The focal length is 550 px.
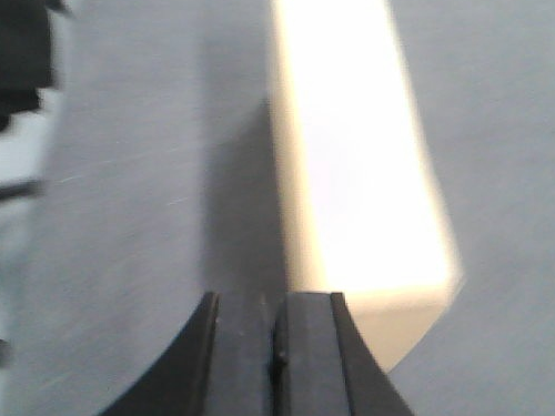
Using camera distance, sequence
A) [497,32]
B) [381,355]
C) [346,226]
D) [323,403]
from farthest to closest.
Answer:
[497,32], [381,355], [346,226], [323,403]

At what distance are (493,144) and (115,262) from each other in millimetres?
294

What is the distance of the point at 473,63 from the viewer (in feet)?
1.52

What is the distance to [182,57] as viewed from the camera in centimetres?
45.4

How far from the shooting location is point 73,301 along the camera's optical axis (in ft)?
1.17

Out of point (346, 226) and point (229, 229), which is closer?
point (346, 226)

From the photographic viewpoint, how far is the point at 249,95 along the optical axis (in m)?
0.44

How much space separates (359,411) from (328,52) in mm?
217

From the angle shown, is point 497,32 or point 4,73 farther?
point 4,73

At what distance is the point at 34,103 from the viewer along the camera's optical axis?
2.655 ft

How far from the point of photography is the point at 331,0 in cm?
27.7

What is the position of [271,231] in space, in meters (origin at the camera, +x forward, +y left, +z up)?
(0.382, 0.004, -0.016)

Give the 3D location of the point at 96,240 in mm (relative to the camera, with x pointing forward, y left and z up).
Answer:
(377, 125, -22)

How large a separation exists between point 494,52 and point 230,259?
0.966 ft

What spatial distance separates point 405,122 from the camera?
0.24 metres

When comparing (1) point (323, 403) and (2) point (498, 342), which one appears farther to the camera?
(2) point (498, 342)

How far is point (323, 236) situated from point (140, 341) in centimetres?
18.1

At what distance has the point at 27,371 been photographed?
13.28 inches

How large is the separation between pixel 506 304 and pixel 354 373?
0.31 m

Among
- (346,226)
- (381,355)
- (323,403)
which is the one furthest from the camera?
(381,355)

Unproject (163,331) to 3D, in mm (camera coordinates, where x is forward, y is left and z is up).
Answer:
(348, 71, -77)

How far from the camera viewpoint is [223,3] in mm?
486
